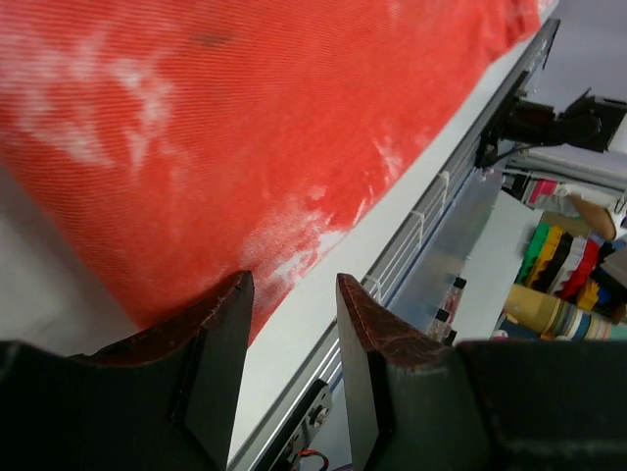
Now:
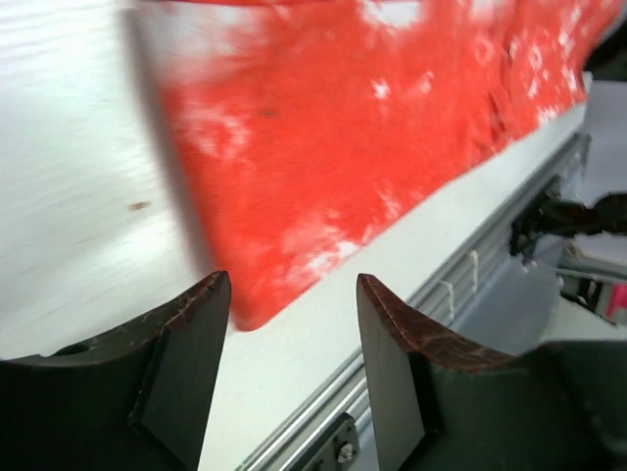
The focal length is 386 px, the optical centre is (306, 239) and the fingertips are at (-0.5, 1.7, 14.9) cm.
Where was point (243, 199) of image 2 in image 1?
[175, 222]
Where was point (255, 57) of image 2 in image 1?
out of view
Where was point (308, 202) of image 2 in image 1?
[282, 184]
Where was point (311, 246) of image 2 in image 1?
[281, 248]
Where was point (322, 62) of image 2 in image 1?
out of view
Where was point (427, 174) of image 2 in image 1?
[434, 103]
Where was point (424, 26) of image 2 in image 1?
out of view
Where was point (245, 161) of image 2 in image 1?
[173, 151]
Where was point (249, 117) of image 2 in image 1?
[169, 54]
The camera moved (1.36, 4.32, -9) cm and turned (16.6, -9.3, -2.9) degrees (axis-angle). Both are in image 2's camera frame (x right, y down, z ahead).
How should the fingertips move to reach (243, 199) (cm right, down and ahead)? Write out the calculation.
Same point in image 1: (175, 222)
Lens distortion: small
Without the rotation = (175, 222) rotated by (-16.6, 9.3, 2.9) degrees = (238, 329)
Shift in y = 329 - 199 = 130 px
Pixels from centre = 329 - 239 = 90 px
Depth = (focal length * move down - pixels from centre * move ahead) / shift = (386 * 4.32 - 90 * (-9)) / 130 = (1667.52 - (-810)) / 130 = 2477.52 / 130 = 19.1 cm
Right of the camera = (x - centre x) * depth / focal length = (243 - 306) * 19.1 / 386 = -3.1 cm
Down from the camera = (y - centre y) * depth / focal length = (199 - 239) * 19.1 / 386 = -2.0 cm
Offset = (right, down, depth) - fingertips = (-3.1, -2.0, 19.1) - (-0.5, 1.7, 14.9) = (-2.6, -3.7, 4.2) cm
Would closing now pinch that exact spot? no
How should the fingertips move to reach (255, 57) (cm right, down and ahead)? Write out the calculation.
Same point in image 1: out of view, so can't triangulate
Depth ≈ 18.4 cm
Right of the camera = (x - centre x) * depth / focal length = (255 - 306) * 18.4 / 386 = -2.4 cm
Down from the camera = (y - centre y) * depth / focal length = (57 - 239) * 18.4 / 386 = -8.7 cm
Offset = (right, down, depth) - fingertips = (-2.4, -8.7, 18.4) - (-0.5, 1.7, 14.9) = (-1.9, -10.4, 3.5) cm
Would closing now pinch that exact spot? no
